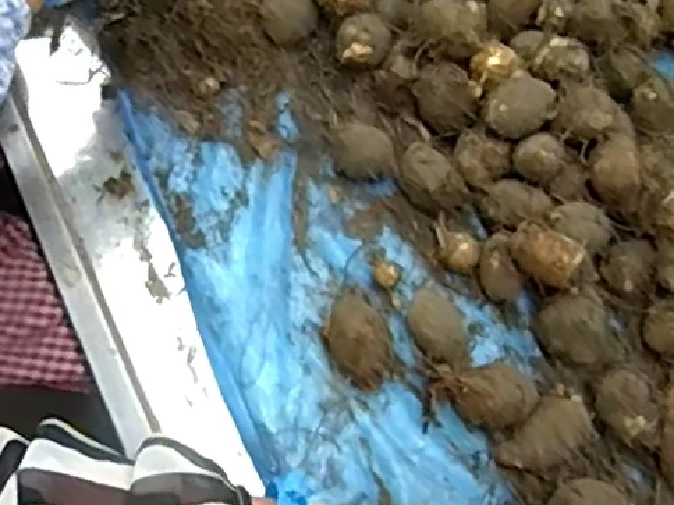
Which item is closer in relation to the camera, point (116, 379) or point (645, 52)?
point (116, 379)

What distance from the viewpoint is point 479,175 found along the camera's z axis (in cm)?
57.2

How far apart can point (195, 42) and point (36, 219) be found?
17.5 centimetres

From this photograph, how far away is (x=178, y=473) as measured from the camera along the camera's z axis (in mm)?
380

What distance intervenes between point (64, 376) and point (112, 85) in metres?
0.227

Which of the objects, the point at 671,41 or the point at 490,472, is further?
the point at 671,41

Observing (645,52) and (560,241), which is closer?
(560,241)

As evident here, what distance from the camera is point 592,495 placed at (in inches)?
19.33

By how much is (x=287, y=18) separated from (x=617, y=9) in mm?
238

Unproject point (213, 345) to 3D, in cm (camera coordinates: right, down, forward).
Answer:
(-8.3, 6.2, 55.5)

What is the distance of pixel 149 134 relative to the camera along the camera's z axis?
1.986 feet

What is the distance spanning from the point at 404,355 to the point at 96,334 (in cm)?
20.1

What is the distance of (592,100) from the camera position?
557 mm

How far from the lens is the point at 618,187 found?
1.791 feet

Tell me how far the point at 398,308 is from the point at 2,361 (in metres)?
0.302

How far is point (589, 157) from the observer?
56.1cm

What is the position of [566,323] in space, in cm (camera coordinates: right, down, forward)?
(14.7, 4.5, 53.2)

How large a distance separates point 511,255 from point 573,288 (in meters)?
0.044

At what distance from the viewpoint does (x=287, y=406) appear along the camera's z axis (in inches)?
21.23

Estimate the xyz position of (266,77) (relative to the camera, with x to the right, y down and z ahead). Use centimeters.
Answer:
(-5.3, -13.3, 61.6)

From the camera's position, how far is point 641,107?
0.593 m
